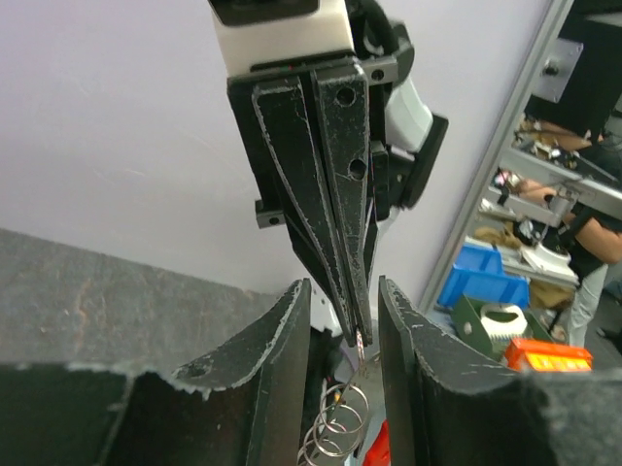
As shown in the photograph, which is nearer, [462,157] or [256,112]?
[256,112]

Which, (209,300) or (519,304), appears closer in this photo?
(209,300)

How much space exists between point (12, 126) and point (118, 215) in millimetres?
240

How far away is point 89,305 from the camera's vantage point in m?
0.729

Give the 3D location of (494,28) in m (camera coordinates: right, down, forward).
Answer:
(0.317, -0.354, 0.696)

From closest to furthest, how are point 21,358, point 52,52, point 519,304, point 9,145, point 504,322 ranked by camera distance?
point 21,358 → point 52,52 → point 9,145 → point 504,322 → point 519,304

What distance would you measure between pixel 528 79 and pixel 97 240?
0.899 meters

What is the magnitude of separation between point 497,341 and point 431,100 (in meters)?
0.493

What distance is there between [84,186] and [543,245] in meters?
1.352

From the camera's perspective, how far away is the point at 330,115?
0.597ft

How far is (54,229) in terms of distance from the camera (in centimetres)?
91.2

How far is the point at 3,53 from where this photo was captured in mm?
778

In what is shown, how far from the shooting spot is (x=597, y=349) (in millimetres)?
2574

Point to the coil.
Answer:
(338, 423)

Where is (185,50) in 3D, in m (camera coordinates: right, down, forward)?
(-0.217, -0.318, 0.750)

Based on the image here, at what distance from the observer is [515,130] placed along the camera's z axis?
2.438 ft

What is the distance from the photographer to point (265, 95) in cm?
17.7

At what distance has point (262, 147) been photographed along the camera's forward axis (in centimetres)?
20.7
